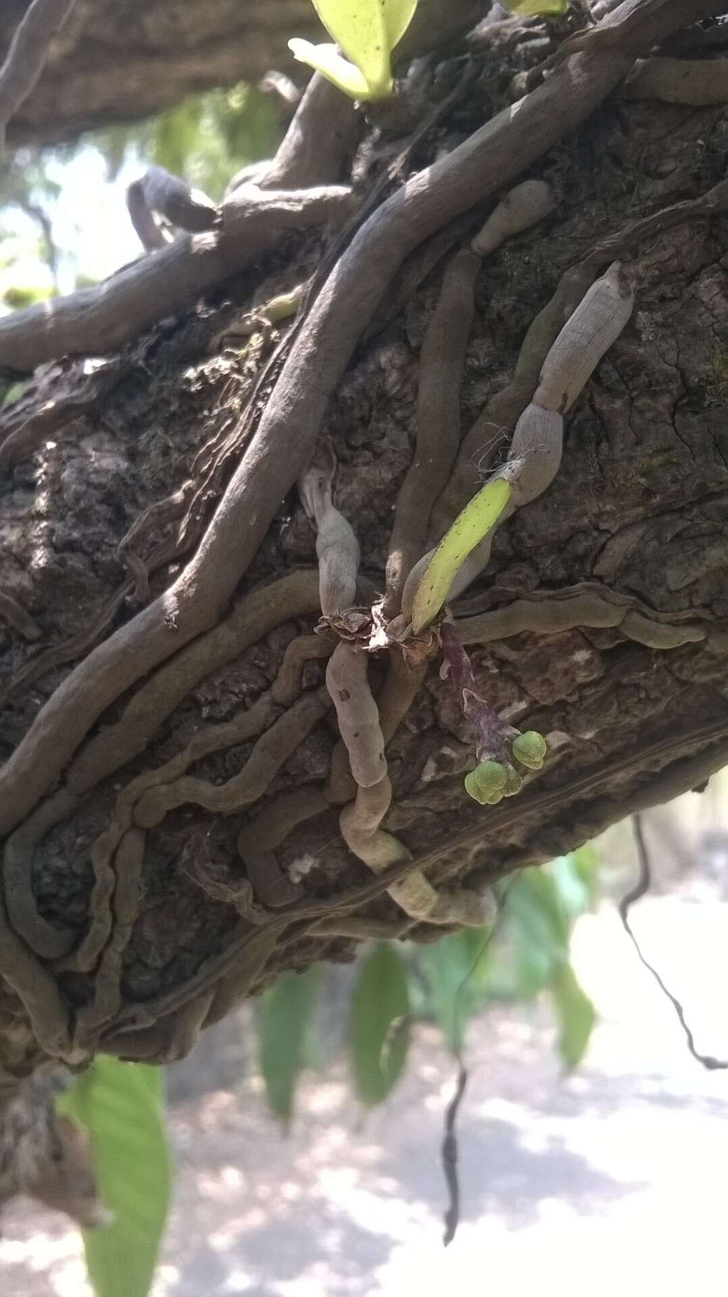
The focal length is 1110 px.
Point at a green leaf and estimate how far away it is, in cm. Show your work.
Location: (378, 1025)
Endpoints: (373, 1105), (385, 943)
Apparent size = √((385 − 373)² + (1105 − 943)²) = 162 px
Physical size ≈ 9.0 cm
Depth = focal length × physical size / apparent size = 1110 × 9.0 / 162 = 61.7 cm
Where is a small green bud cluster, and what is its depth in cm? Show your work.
Location: (504, 772)
Endpoints: (473, 798), (544, 740)
Apparent size = √((544 − 473)² + (798 − 740)²) = 92 px
Physical size ≈ 2.1 cm
Depth = focal length × physical size / apparent size = 1110 × 2.1 / 92 = 25.3 cm
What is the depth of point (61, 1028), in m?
0.350
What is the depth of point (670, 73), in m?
0.311
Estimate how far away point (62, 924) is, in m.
0.348
